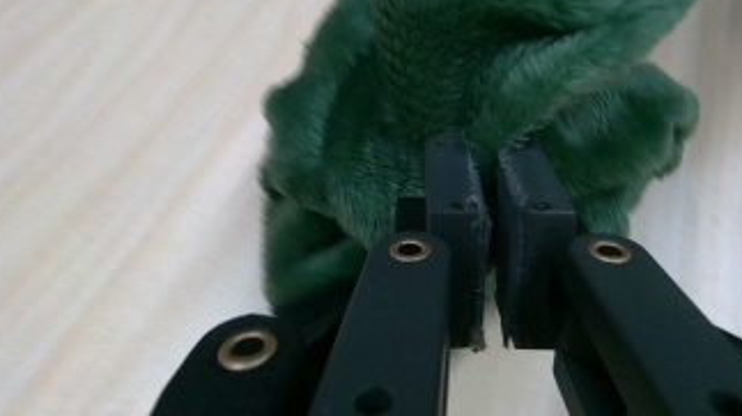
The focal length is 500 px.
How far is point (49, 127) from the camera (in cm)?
20.8
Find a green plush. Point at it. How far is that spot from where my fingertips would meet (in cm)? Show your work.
Where the fingertips would meet: at (476, 173), depth ≈ 11.4 cm
Green plush: at (485, 35), depth ≈ 9.8 cm
Forward = object depth − fingertip depth = 9.8 − 11.4 = -1.6 cm
Right of the fingertips ≈ 0.1 cm
Down from the fingertips ≈ -2.8 cm
Distance = √(forward² + right² + down²) = √((-1.6)² + 0.1² + (-2.8)²) = 3.2 cm
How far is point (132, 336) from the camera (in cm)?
16.0
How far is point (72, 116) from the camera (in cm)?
21.1
